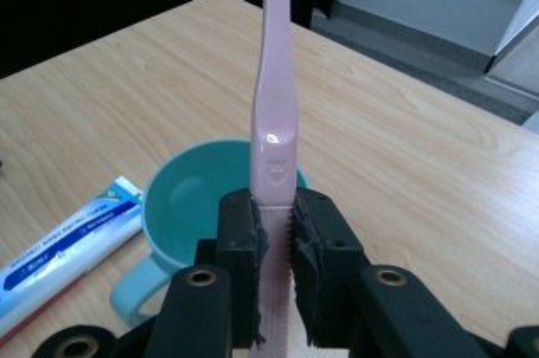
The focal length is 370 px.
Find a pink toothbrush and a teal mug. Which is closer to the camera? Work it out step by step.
Pink toothbrush: pixel (273, 126), depth: about 9.2 cm
Teal mug: pixel (208, 170), depth: about 22.2 cm
Comparison: 9.2 < 22.2
Answer: pink toothbrush
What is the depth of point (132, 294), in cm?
16.5
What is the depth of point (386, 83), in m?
0.406
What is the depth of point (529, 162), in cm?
32.5
